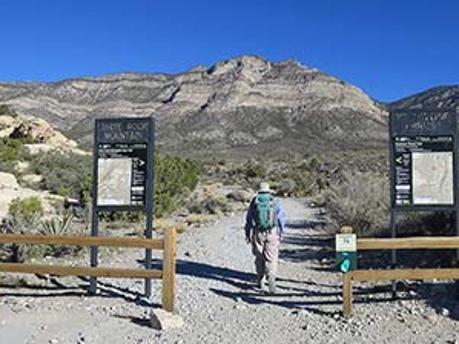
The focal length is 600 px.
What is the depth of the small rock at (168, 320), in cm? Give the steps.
Edge pixels: (149, 313), (183, 324)
True size ≈ 42.0 cm
Size in the image = √((183 - 149)² + (324 - 313)²) = 36 px
Distance from the camera = focal length · true size / size in the image = 600 · 42.0 / 36 = 700.0 cm
